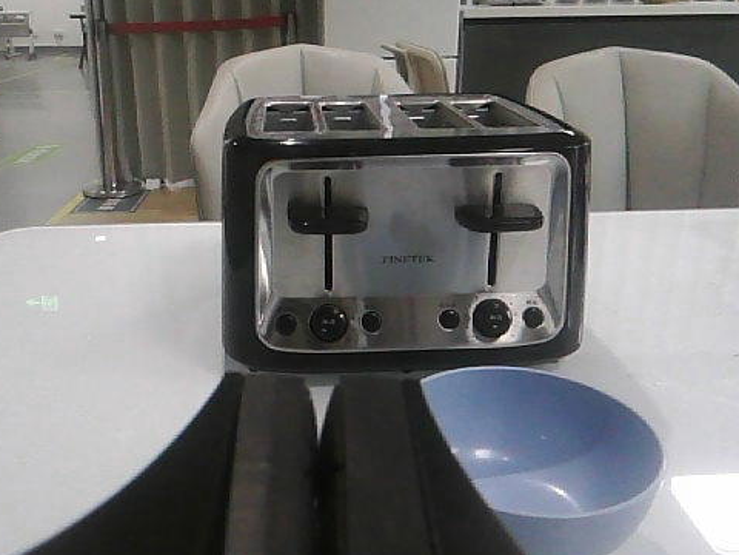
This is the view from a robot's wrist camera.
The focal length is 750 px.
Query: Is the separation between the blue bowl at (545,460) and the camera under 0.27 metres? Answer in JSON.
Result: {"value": false}
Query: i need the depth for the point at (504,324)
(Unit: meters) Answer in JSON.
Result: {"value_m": 0.543}
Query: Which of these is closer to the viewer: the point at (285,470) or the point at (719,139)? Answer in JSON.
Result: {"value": "point at (285,470)"}
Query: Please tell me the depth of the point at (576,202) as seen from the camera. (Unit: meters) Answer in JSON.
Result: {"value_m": 0.526}
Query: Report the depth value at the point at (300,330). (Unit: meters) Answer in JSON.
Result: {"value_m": 0.530}
